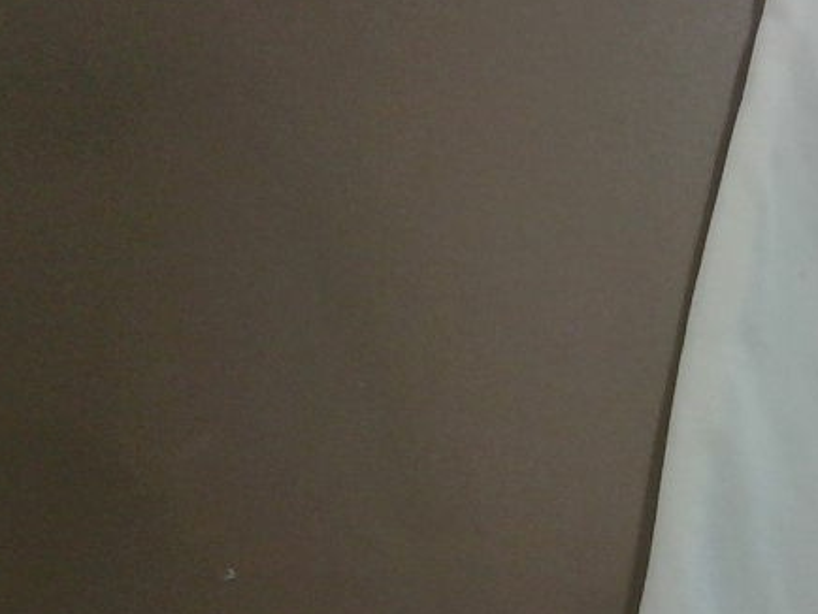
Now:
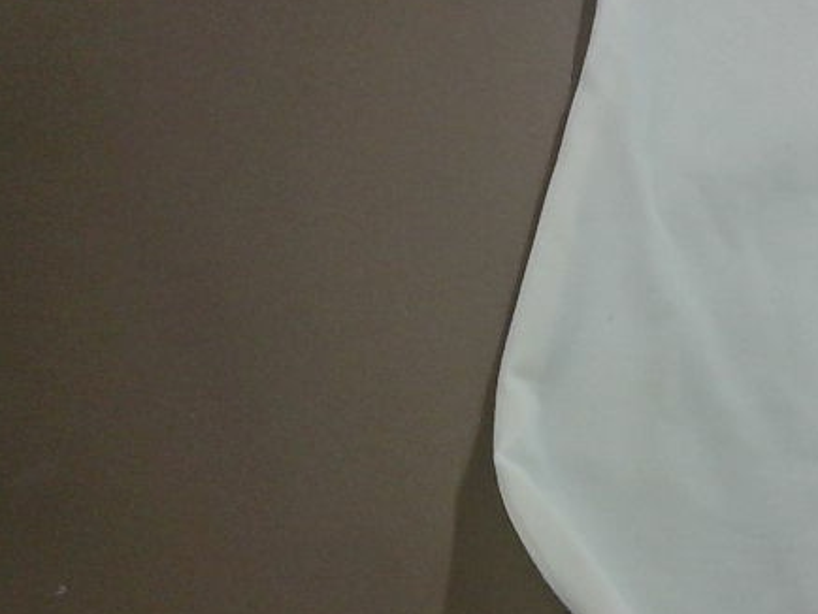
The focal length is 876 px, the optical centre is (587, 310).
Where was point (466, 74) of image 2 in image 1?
[639, 1]
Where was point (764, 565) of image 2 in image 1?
out of view
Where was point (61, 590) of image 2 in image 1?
[230, 575]
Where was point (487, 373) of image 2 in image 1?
[672, 339]
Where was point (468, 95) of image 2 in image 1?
[642, 25]
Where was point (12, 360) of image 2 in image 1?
[169, 323]
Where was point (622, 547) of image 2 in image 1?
out of view
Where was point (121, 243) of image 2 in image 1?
[279, 194]
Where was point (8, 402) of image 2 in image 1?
[167, 369]
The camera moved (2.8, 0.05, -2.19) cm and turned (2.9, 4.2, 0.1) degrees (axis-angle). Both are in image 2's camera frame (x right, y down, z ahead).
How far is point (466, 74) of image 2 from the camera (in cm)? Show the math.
Match in image 1: (639, 1)
Lens distortion: small
With the camera's turn undone = (639, 1) rotated by (-2.9, -4.2, -0.1) degrees = (574, 50)
Disparity in x = 574 - 466 = 108 px
Pixels from centre = 574 - 587 = -13 px
Depth = (focal length * move right - pixels from centre * move ahead) / disparity = (876 * 2.8 - (-13) * (-2.19)) / 108 = (2452.8 - 28.47) / 108 = 2424.33 / 108 = 22.4 cm
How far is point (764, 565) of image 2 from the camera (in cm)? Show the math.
Match in image 1: out of view, so can't triangulate
Depth ≈ 21.6 cm
